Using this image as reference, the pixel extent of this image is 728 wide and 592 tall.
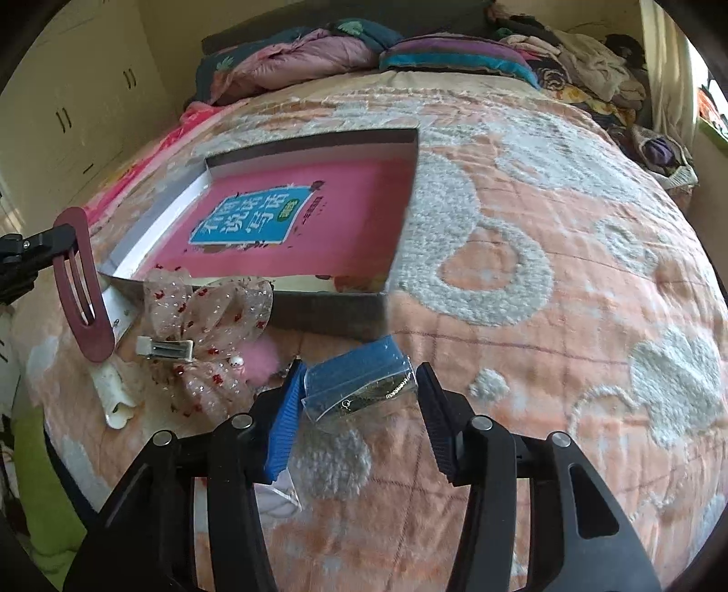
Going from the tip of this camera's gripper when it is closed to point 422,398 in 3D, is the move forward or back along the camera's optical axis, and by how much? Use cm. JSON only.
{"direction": "back", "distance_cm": 2.7}

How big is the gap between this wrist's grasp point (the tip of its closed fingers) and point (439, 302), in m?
0.064

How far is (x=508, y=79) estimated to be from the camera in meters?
0.656

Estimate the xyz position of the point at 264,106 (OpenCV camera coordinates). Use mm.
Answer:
(-268, -530, 601)

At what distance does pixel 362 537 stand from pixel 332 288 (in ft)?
0.471

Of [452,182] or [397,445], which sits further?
[452,182]

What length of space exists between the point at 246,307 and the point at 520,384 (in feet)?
0.458

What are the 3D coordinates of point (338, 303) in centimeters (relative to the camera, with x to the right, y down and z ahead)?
(-1.1, 0.2, 13.0)

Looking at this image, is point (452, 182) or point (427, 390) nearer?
point (427, 390)

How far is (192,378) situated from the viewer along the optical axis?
0.110 meters

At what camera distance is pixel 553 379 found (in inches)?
4.68

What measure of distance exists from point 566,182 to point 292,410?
32.4cm

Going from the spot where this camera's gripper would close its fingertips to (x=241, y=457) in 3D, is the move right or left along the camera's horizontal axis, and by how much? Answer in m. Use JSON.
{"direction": "left", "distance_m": 0.033}

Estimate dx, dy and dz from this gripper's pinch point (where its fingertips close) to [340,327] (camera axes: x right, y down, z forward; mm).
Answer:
(-13, -22, 19)

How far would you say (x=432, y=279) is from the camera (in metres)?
0.171

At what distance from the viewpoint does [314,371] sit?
0.108m

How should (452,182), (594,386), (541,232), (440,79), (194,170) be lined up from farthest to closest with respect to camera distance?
(440,79)
(194,170)
(452,182)
(541,232)
(594,386)

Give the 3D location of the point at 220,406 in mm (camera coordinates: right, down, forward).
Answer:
(-68, 51, 115)

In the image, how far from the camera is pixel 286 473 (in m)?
0.116

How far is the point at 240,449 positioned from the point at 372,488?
75 millimetres

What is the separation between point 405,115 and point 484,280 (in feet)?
1.254

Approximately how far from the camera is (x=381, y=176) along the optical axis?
0.254m

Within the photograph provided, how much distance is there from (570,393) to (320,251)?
0.187 metres

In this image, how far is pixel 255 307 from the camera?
4.81 inches

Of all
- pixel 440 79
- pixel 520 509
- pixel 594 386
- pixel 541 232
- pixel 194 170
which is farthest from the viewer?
pixel 440 79

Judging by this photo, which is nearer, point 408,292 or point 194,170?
point 408,292

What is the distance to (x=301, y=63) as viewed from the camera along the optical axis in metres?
0.861
